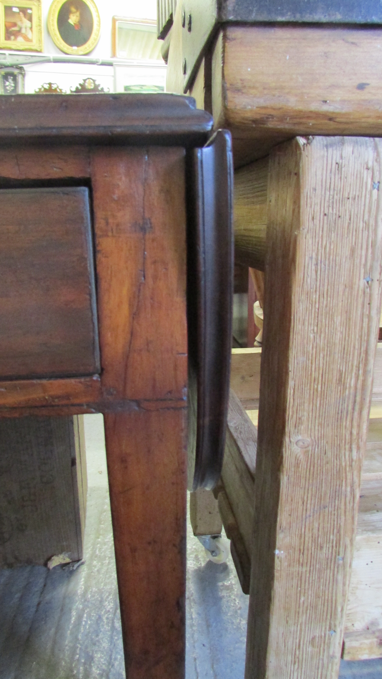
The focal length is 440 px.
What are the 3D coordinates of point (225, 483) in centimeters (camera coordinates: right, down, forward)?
(6, 24, 72)

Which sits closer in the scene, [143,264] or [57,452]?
[143,264]

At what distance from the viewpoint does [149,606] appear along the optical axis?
394 mm

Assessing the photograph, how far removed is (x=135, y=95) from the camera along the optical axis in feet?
0.95

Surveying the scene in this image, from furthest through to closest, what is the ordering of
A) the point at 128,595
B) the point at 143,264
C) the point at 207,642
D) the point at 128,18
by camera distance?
the point at 128,18 → the point at 207,642 → the point at 128,595 → the point at 143,264

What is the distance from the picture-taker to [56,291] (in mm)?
311

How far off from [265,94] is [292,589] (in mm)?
451

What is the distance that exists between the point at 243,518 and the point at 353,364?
0.32 m

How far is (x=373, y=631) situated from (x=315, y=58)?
57 centimetres

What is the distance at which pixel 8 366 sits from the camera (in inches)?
12.7

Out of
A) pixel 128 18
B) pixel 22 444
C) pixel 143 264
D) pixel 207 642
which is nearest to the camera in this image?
pixel 143 264

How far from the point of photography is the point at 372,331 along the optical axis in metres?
0.39

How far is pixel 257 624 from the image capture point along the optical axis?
0.48 m

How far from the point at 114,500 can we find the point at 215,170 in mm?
271

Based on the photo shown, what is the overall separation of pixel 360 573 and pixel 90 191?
0.47 metres

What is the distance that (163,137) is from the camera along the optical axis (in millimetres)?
291

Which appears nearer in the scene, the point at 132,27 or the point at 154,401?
the point at 154,401

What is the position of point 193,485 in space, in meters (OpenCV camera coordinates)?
(0.00, 0.15, 0.44)

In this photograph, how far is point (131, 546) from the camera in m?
0.38

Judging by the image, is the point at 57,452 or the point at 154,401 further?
the point at 57,452

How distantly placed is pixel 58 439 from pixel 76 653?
0.39 m

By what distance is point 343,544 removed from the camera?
437mm

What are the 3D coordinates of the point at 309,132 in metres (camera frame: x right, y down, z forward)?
(0.10, -0.17, 0.35)
